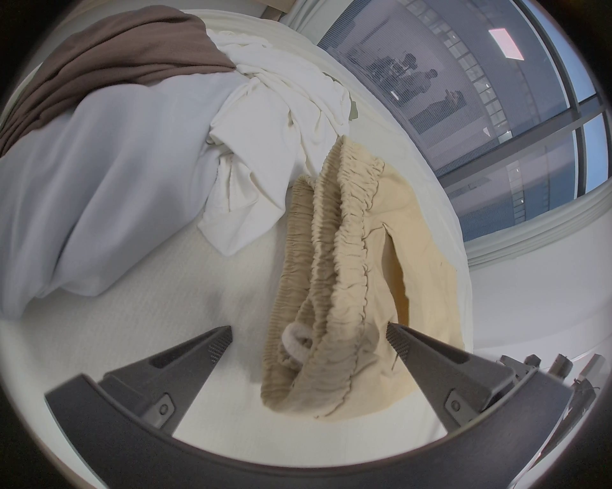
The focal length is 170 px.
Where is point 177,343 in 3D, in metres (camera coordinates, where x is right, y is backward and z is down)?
(-0.066, -0.063, 0.051)

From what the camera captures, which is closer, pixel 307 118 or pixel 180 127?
pixel 180 127

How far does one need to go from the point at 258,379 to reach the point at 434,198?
675mm

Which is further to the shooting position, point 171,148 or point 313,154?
point 313,154

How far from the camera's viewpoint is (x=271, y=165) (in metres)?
0.096

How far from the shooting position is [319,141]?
116 mm

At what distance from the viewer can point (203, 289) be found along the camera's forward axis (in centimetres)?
8.0

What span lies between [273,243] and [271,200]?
0.094 ft

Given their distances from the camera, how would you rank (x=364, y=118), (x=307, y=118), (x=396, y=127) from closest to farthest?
1. (x=307, y=118)
2. (x=364, y=118)
3. (x=396, y=127)

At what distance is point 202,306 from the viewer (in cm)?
7.7

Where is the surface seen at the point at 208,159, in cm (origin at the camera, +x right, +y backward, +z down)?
(-6.1, -8.7, -5.4)

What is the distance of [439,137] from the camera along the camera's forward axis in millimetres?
748

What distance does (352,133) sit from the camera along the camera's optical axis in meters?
0.231

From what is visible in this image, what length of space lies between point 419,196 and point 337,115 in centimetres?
30.9

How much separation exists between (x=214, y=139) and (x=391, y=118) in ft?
2.636

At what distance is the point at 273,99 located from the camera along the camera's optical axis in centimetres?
10.2

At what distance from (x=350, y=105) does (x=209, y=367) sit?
1.032ft

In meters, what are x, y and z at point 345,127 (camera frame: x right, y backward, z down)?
(0.050, -0.175, -0.146)

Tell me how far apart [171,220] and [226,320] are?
63 mm

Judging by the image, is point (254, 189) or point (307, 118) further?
point (307, 118)

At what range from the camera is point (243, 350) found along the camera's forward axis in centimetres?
8.0

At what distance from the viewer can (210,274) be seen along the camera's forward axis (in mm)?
85

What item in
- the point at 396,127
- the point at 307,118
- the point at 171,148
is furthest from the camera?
the point at 396,127
